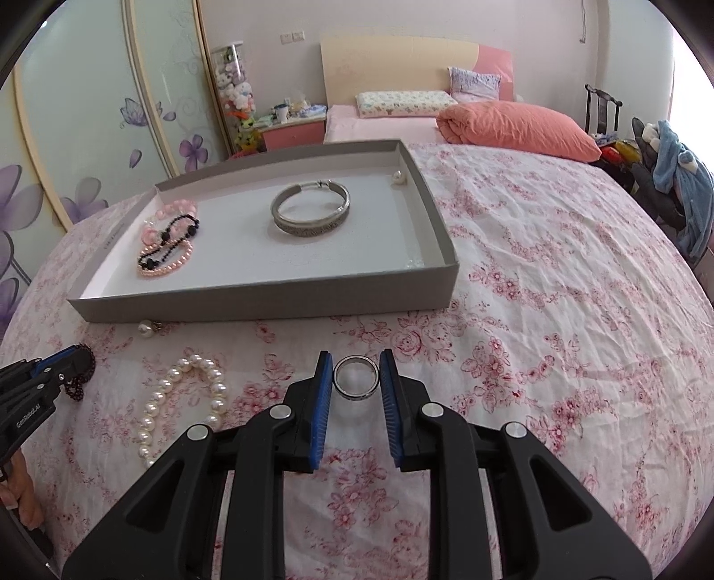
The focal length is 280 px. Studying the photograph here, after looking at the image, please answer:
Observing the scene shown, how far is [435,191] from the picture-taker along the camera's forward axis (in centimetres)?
24.8

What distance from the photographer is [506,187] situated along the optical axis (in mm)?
252

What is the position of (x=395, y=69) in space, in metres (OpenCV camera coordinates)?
(0.284, -1.601, 1.519)

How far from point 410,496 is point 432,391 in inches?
2.08

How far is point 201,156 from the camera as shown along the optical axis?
5.086 feet

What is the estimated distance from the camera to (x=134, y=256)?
0.228m

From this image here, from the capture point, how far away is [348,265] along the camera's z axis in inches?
7.35

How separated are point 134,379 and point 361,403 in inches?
6.12

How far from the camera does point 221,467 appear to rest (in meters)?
0.061

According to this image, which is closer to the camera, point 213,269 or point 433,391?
point 433,391

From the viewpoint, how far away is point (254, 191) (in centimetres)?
27.6

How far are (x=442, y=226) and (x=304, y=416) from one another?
12.8cm

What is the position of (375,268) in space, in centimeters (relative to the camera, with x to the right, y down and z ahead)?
(1.3, -1.4, 18.2)

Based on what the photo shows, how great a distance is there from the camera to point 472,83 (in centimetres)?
145.3

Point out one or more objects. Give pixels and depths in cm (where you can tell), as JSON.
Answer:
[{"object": "gray tray", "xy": [267, 304], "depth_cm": 14.6}, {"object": "silver bangle", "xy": [309, 214]}, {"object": "single pearl", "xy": [399, 178], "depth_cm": 25.1}, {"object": "white pearl bracelet", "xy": [185, 401]}, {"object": "silver ring", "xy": [355, 376]}]

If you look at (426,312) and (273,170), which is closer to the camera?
(426,312)

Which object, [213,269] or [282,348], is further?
[213,269]

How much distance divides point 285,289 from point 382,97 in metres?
1.879
